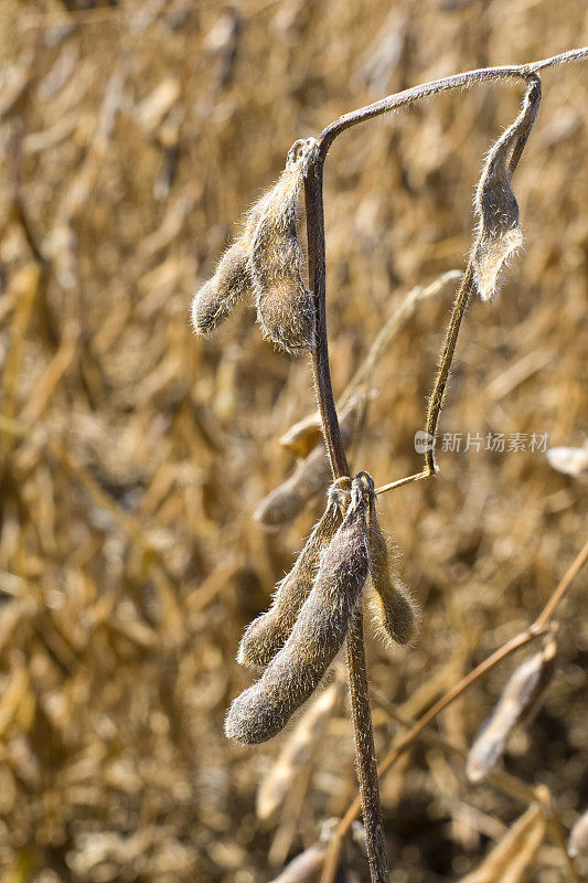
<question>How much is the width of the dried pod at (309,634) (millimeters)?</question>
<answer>Approximately 9 mm</answer>
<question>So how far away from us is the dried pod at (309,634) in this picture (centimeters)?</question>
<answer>Approximately 24.5 cm</answer>
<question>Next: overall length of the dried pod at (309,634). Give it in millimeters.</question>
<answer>Approximately 48 mm</answer>
